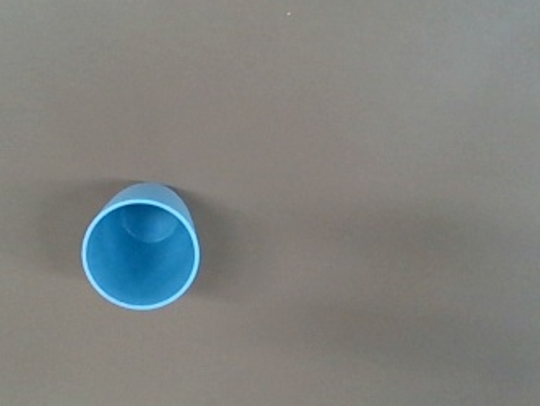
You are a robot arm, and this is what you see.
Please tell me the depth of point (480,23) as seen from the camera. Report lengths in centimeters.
I'd estimate 50.2 centimeters.
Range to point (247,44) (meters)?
Approximately 0.489 meters.
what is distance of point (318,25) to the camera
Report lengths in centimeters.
Roughly 49.0 centimeters.
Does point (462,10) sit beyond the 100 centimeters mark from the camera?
no
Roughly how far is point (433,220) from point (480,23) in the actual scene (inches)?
Estimated: 6.3 inches.
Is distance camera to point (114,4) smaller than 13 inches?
no
